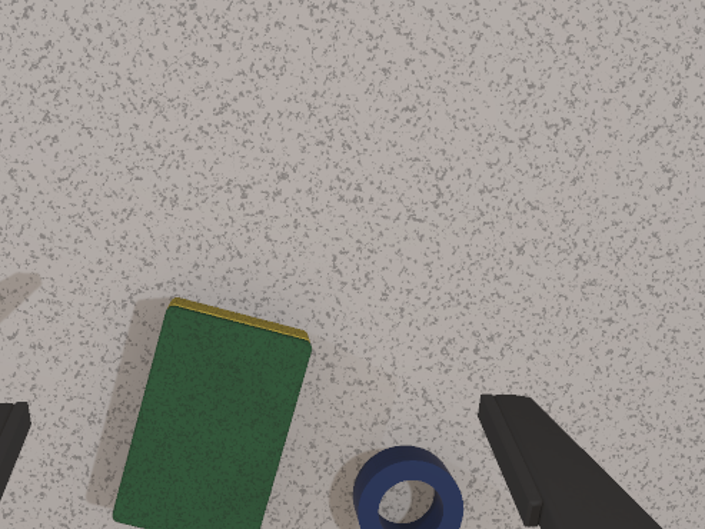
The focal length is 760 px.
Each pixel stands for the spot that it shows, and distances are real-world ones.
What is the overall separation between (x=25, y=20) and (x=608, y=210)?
29.2 centimetres

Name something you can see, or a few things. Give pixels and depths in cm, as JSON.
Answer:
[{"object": "sponge", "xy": [212, 425], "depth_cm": 34.7}]

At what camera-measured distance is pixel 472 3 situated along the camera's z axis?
361mm

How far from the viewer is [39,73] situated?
338 mm

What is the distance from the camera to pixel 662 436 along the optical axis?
1.336 feet

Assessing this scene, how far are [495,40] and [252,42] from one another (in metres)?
0.115

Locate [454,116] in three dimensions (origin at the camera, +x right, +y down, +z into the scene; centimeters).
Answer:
(4.8, -7.1, 36.8)

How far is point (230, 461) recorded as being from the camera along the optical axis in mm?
351

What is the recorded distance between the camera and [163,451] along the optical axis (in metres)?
0.345

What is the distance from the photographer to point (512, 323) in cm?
38.7

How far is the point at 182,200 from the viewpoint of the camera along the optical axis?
355mm

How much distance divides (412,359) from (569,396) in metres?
0.083

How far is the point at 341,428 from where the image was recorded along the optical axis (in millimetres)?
383

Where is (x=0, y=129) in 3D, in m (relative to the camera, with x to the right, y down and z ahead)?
(-0.164, -0.063, 0.339)

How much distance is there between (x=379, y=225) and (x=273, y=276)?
5.7cm
